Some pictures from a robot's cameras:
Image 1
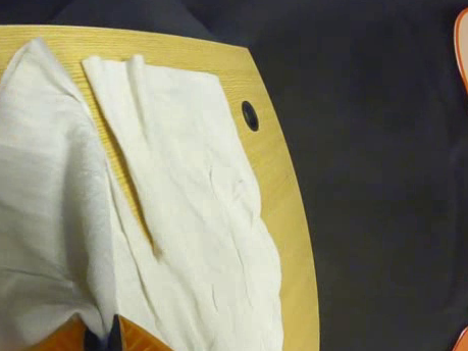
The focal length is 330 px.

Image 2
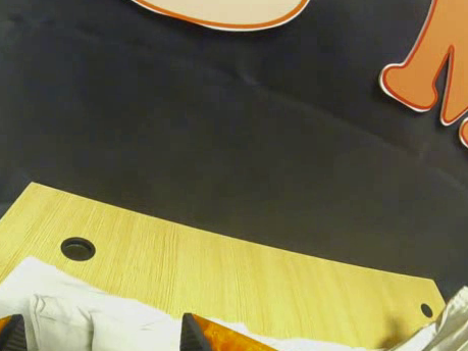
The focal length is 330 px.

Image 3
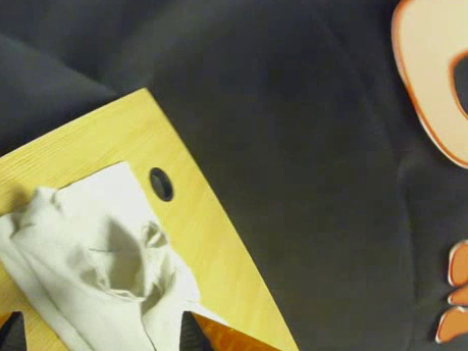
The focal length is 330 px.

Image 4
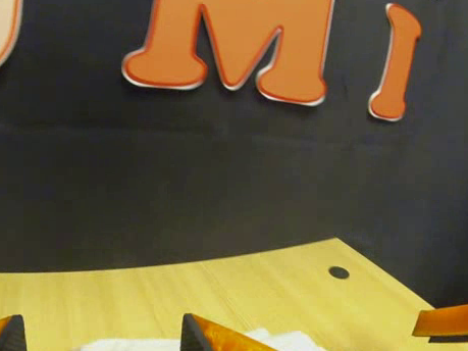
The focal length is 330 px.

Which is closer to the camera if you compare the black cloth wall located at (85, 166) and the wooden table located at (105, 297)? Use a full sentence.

Depth-wise, of the black cloth wall located at (85, 166) and the wooden table located at (105, 297), the nearer is the black cloth wall.

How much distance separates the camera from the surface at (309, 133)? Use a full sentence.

Seen from the camera, the surface at (309, 133) lies at a depth of 15.1 in.

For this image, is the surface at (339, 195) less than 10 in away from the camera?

No.

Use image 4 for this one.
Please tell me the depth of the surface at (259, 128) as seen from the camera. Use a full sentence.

The surface at (259, 128) lies at roughly 13.6 in from the camera.

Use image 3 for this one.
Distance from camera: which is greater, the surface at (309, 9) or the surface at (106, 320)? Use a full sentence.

Of the surface at (309, 9) and the surface at (106, 320), the one with the larger depth is the surface at (309, 9).

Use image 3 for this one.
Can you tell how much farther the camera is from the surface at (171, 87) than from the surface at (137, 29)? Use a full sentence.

The surface at (171, 87) sits deeper in the scene than the surface at (137, 29), by 2.8 in.

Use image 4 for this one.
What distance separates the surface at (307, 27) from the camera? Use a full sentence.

The camera sees the surface at (307, 27) at a depth of 11.8 in.

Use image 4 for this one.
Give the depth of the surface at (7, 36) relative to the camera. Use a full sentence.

Measured from the camera, the surface at (7, 36) is 7.2 in away.

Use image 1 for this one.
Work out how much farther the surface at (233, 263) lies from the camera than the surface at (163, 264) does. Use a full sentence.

How much farther the surface at (233, 263) is than the surface at (163, 264) from the camera: 4.3 in.

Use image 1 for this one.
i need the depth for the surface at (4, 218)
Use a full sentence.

The estimated depth of the surface at (4, 218) from the camera is 6.4 in.

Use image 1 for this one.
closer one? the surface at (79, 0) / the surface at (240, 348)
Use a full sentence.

Of the surface at (79, 0) and the surface at (240, 348), the shallower in depth is the surface at (240, 348).

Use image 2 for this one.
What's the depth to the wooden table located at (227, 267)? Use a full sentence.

The wooden table located at (227, 267) has a depth from the camera of 22.3 in.

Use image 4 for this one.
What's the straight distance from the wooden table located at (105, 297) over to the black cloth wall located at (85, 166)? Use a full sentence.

The actual distance between the wooden table located at (105, 297) and the black cloth wall located at (85, 166) is close to 7.4 in.

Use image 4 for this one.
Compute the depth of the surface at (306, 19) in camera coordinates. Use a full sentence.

The distance between the lens and the surface at (306, 19) is 11.6 in.

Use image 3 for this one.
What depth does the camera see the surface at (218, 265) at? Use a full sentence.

In camera coordinates, the surface at (218, 265) has a depth of 20.3 in.

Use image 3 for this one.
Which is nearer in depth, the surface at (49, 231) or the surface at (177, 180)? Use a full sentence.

Checking the surface at (49, 231) against the surface at (177, 180), the one with less depth is the surface at (49, 231).

